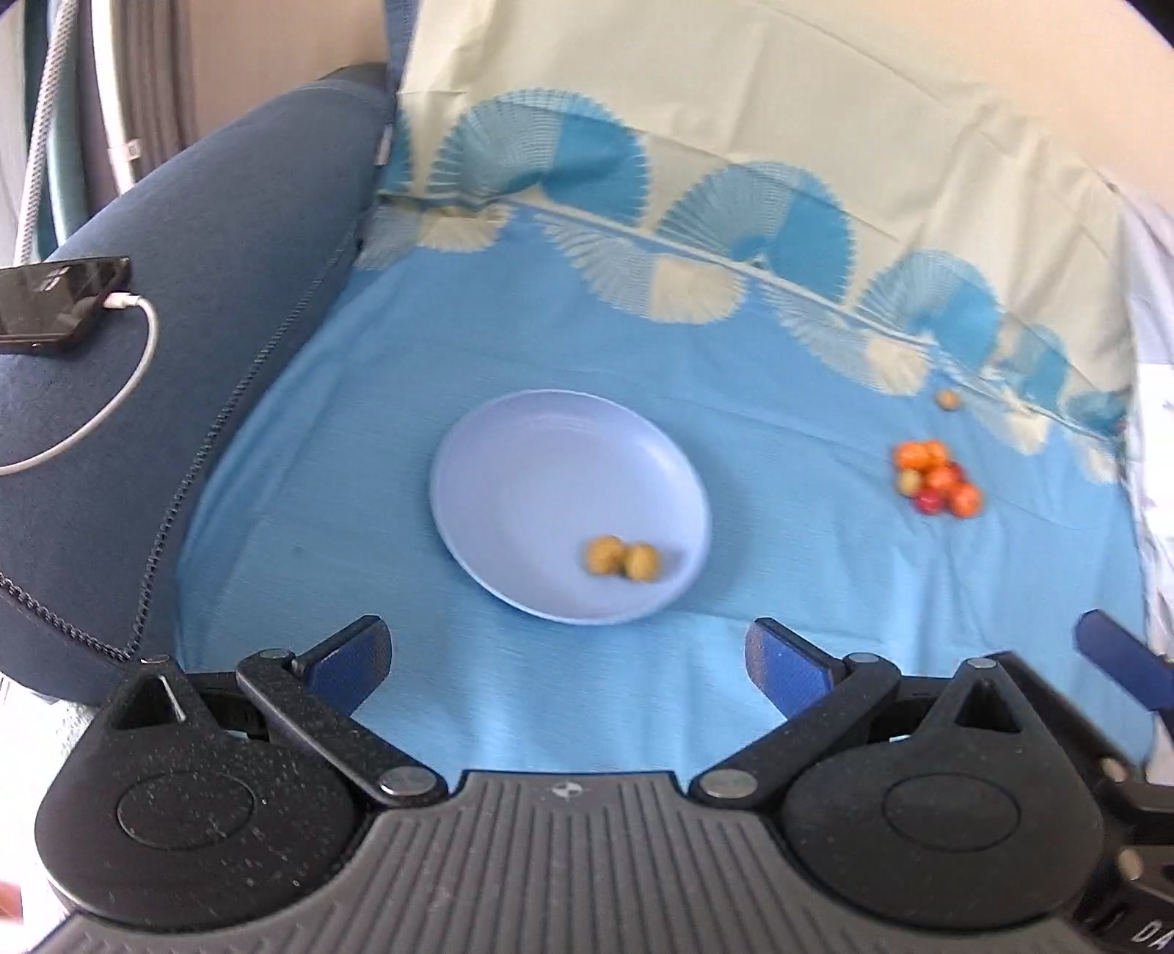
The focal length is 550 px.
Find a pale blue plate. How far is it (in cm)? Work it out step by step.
Position in the image: (529, 470)
Edges: (437, 450), (703, 564)
Apparent size = √((703 − 437)² + (564 − 450)²) = 289 px
Real size ≈ 20.0 cm
Distance from the camera = focal length × real size / apparent size = 550 × 20.0 / 289 = 38.1 cm
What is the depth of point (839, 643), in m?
0.375
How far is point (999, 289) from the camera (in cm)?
58.6
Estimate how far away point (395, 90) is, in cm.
51.3
